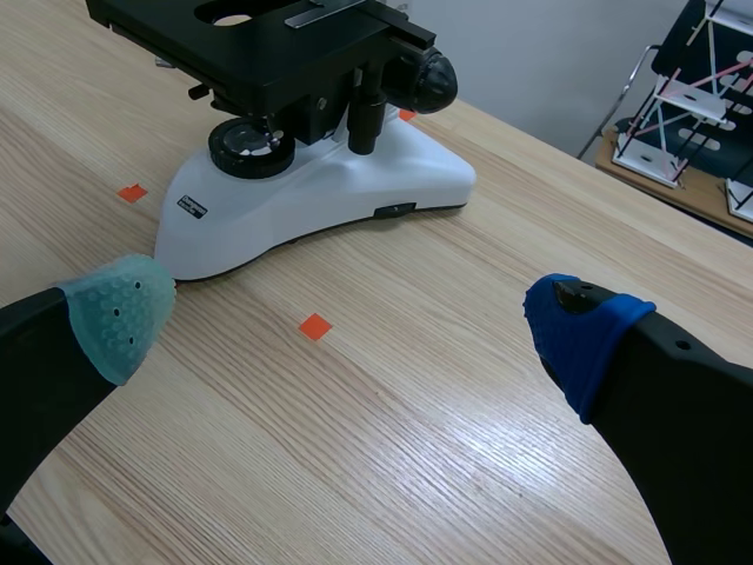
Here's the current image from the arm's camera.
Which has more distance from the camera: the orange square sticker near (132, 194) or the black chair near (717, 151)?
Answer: the black chair
